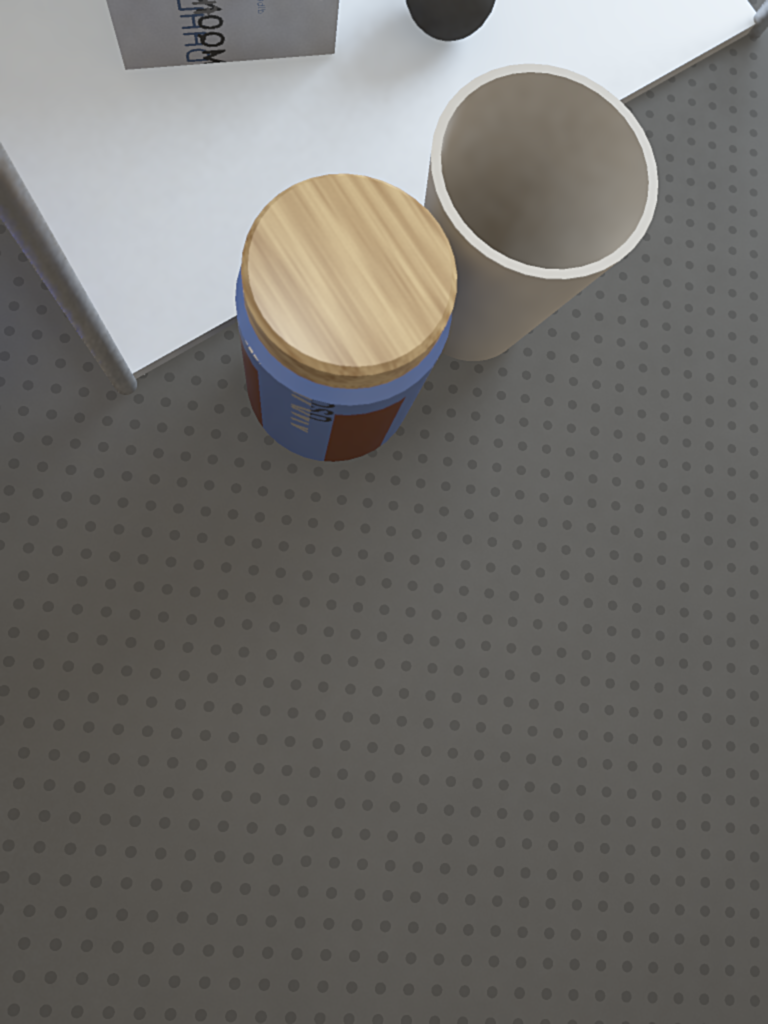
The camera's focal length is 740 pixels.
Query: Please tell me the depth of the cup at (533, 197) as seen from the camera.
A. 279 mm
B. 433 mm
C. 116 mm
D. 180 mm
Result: A. 279 mm
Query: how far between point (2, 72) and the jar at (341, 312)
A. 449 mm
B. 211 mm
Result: B. 211 mm
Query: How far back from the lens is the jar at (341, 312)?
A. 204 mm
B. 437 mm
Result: A. 204 mm
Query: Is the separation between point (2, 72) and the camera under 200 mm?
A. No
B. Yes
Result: A. No
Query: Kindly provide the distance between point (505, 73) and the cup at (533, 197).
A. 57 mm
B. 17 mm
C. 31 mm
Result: A. 57 mm
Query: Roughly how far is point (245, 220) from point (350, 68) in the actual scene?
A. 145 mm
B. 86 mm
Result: B. 86 mm
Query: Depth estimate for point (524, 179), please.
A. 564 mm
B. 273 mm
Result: B. 273 mm
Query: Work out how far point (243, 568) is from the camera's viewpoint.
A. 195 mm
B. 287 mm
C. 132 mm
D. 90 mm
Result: B. 287 mm
